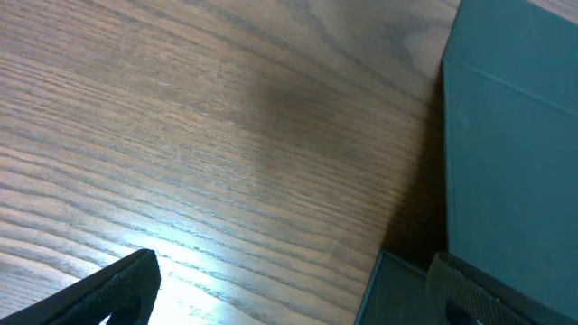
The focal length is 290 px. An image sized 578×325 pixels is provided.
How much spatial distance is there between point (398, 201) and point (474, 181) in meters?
0.055

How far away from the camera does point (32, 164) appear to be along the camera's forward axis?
200mm

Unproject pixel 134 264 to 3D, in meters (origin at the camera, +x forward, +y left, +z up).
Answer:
(0.082, 0.045, -0.029)

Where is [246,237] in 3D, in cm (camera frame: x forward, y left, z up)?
(21.9, 3.4, -5.6)

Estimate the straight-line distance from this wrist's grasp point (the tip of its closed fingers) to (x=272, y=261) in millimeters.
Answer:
133

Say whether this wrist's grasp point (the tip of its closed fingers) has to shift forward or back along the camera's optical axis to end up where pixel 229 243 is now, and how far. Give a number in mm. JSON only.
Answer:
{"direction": "forward", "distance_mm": 122}

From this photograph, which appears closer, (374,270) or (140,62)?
(140,62)

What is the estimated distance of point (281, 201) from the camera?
22.3cm

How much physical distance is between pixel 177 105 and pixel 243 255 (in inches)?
4.77

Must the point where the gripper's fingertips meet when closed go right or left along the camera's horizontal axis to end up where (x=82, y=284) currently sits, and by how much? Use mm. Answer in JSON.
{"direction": "left", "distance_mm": 48}

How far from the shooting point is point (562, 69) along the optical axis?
25.7cm

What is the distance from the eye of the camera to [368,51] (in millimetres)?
234

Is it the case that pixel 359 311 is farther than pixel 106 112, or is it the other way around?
pixel 359 311

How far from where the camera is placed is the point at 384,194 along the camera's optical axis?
0.766 feet

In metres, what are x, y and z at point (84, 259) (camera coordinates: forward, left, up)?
(0.204, 0.145, -0.068)

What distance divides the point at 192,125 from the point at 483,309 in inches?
7.79

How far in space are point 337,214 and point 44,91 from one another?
0.747ft

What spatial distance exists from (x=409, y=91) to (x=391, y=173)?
69 millimetres

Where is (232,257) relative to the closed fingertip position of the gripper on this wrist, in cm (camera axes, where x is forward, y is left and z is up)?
(12.2, 4.3, -3.7)

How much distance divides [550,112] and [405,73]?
0.137m

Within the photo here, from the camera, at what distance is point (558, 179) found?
249 millimetres

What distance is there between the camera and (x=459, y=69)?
9.59 inches

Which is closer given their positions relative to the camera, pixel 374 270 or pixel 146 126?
pixel 146 126

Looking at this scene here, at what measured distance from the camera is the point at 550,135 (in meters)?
0.253

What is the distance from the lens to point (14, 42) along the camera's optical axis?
0.200 metres
